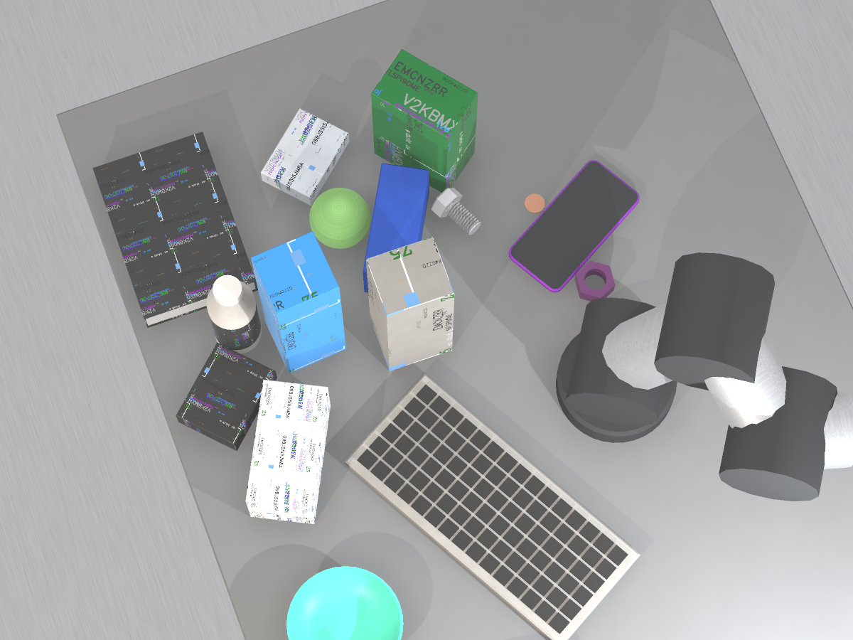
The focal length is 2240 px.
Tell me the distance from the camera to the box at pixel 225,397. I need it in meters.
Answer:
Estimated at 2.39 metres.
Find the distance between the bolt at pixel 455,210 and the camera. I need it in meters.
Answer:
Looks like 2.46 metres.
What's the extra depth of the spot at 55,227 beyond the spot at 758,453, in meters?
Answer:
Something like 1.11 metres.
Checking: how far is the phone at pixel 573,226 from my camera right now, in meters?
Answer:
About 2.47 metres.
